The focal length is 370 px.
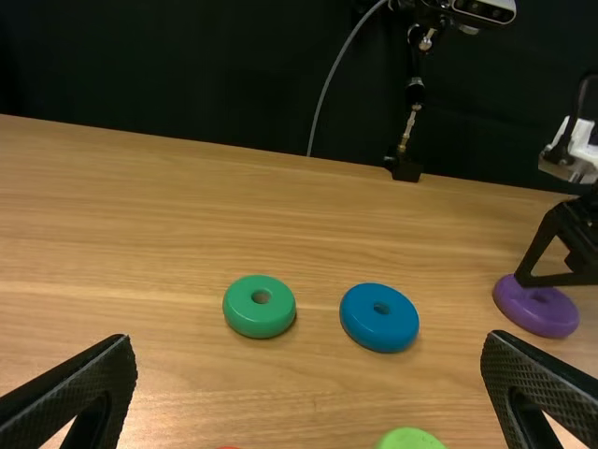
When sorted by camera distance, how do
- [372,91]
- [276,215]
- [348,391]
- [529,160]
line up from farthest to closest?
[529,160] > [372,91] > [276,215] > [348,391]

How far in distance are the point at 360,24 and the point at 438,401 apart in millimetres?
543

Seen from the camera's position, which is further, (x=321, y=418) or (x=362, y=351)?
(x=362, y=351)

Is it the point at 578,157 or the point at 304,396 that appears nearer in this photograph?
the point at 304,396

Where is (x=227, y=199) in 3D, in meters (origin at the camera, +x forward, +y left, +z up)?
(0.446, 0.091, 0.028)

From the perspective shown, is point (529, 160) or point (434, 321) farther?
point (529, 160)

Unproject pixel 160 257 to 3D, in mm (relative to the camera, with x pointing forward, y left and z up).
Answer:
(333, 130, -32)

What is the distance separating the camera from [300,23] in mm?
599

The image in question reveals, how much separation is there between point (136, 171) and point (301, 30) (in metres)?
0.359

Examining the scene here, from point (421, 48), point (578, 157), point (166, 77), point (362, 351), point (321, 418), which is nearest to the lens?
point (321, 418)

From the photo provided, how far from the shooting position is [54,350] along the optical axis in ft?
0.779

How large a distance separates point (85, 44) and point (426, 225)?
596 mm

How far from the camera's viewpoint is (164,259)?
0.333m

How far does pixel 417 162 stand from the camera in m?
0.599

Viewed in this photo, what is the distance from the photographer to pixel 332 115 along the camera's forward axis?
2.252 feet

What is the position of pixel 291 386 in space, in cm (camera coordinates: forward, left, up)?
(24.8, 0.7, -11.2)

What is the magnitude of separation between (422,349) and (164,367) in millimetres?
200

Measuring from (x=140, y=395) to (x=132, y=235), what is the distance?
17.3 cm

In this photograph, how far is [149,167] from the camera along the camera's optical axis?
477 millimetres

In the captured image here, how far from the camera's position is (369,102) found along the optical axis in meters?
0.681

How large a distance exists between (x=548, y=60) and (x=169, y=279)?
770mm

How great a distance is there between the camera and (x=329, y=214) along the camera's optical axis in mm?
462

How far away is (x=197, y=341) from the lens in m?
0.265
